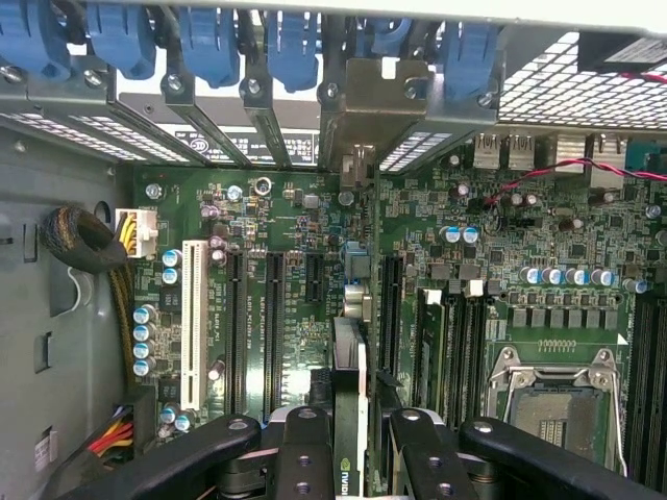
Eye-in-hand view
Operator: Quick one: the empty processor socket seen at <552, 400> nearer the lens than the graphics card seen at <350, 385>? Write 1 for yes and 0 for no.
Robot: 0
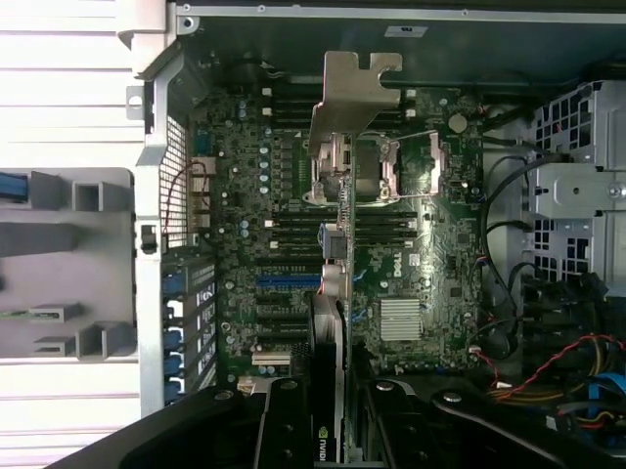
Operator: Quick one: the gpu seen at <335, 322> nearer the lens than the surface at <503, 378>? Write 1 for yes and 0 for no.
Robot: 1
